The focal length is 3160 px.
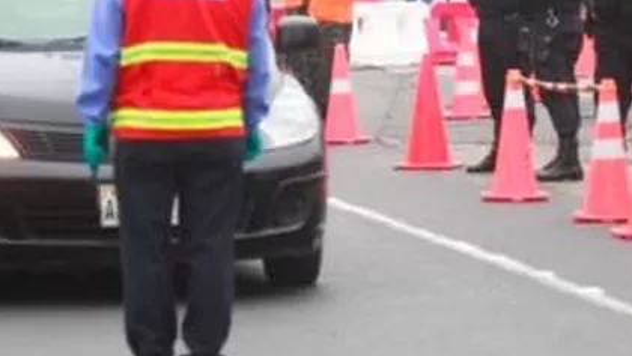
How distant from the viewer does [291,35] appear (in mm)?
13516

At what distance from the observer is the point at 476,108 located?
27.0 m

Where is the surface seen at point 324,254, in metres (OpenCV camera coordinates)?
(0.04, 0.38, 15.57)

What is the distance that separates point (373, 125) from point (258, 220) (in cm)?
1381

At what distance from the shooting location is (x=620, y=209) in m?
17.2

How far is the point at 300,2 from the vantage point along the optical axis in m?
24.4

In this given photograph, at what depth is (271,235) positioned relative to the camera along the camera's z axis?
13.5 metres

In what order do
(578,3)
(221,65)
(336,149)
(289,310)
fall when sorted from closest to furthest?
1. (221,65)
2. (289,310)
3. (578,3)
4. (336,149)

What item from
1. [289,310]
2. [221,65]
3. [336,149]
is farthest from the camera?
[336,149]

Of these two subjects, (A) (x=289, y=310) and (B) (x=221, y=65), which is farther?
(A) (x=289, y=310)

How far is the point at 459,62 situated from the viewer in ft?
91.4

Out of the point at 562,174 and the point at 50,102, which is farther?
the point at 562,174

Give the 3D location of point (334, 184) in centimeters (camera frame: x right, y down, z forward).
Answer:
(12, 4, 2036)

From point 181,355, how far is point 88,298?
2536 mm

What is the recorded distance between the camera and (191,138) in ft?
34.9

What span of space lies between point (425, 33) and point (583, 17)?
1918 cm

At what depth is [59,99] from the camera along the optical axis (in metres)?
13.4

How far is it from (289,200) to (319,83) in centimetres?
1016

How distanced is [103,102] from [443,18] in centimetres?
2569

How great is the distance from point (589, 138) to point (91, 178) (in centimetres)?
1157

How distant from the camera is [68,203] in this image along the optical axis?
13.2 meters

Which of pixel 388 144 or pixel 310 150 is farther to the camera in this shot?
pixel 388 144

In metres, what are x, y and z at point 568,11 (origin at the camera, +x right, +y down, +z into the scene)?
(1.62, -1.07, 20.25)
